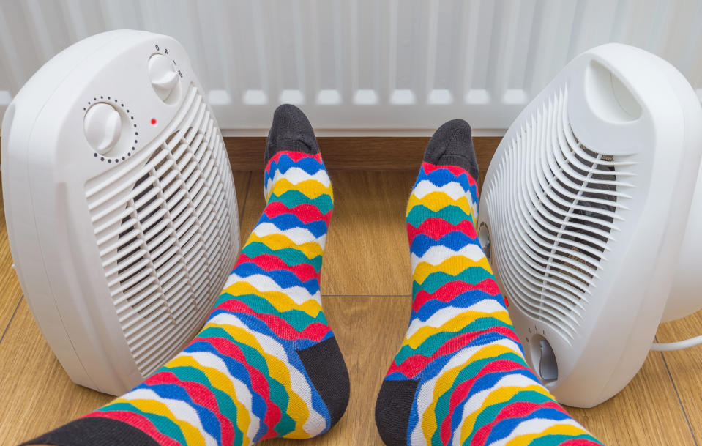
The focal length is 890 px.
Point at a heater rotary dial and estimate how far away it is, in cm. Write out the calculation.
Position in the image: (102, 127)
Edges: (102, 102), (103, 154)
Size in pixels = √((103 − 102)² + (154 − 102)²) = 52 px
True size ≈ 4.0 cm
Distance from the camera = focal length × true size ÷ size in pixels = 890 × 4.0 ÷ 52 = 68.5 cm
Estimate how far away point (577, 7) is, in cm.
85.1
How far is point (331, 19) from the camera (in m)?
0.859
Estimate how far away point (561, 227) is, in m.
0.762
